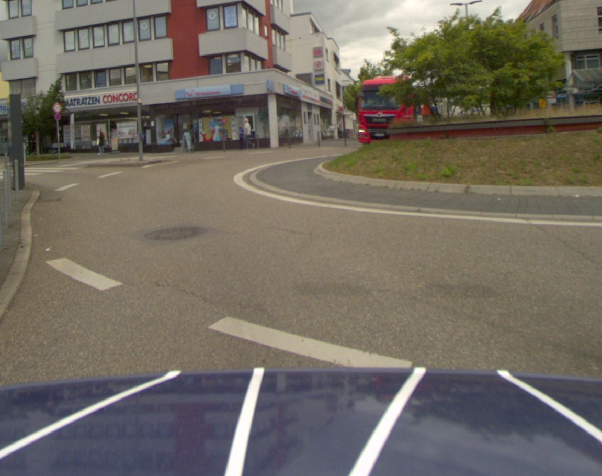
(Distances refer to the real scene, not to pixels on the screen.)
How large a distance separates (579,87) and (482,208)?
37.3m

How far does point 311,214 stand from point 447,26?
1028cm

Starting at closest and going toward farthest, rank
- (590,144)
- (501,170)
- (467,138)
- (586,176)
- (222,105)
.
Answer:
(586,176), (501,170), (590,144), (467,138), (222,105)

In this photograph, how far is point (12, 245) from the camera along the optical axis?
6.99 m

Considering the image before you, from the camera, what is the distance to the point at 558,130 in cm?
1241

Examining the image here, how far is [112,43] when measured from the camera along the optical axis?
34.6 metres

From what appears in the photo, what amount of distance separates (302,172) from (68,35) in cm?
3122

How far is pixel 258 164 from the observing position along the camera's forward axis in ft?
62.6

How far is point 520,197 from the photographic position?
940cm

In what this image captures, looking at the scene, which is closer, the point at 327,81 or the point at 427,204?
the point at 427,204

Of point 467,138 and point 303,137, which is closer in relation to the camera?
point 467,138

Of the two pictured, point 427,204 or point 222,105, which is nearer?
point 427,204

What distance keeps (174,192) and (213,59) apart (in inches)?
1032

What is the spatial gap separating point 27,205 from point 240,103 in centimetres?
2201

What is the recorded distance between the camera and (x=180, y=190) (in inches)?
492

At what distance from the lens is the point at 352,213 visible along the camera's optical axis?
881 cm

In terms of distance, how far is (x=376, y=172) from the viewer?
12.1 meters

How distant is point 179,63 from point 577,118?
28304mm

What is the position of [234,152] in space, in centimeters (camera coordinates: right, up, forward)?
(-378, 468, 2592)

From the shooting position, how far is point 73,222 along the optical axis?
8.95 metres

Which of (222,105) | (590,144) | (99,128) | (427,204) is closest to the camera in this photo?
(427,204)

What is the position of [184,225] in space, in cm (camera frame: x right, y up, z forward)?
(-206, 23, 835)

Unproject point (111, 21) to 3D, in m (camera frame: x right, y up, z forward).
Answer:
(-15.04, 16.75, 33.78)
